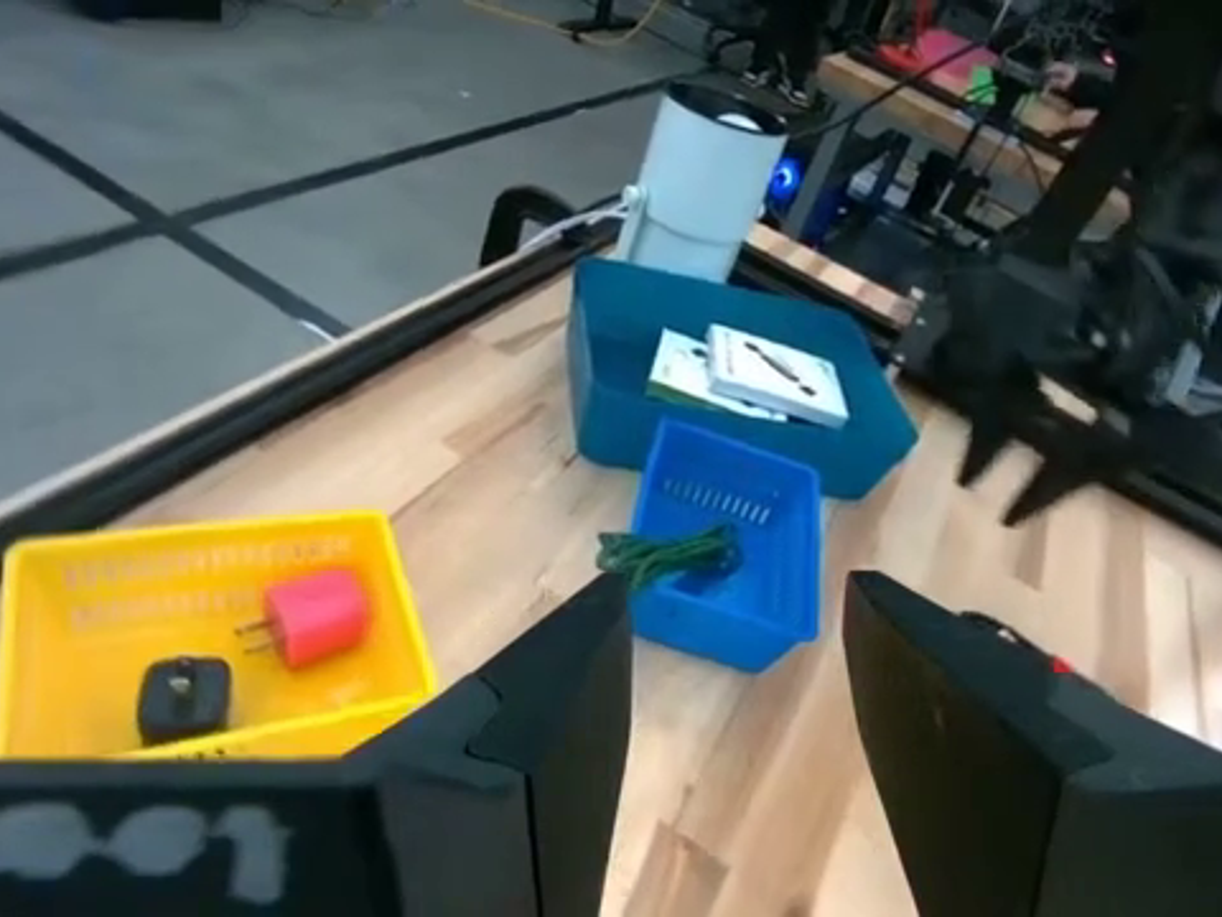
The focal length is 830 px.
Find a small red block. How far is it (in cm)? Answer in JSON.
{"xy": [314, 602], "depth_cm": 38.6}
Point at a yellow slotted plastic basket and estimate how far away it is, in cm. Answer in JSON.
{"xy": [120, 599], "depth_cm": 36.9}
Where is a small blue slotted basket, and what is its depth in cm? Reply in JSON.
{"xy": [737, 615], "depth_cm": 44.4}
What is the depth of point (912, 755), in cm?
8.4
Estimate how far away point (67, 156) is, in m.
2.123
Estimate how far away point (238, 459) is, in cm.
48.3
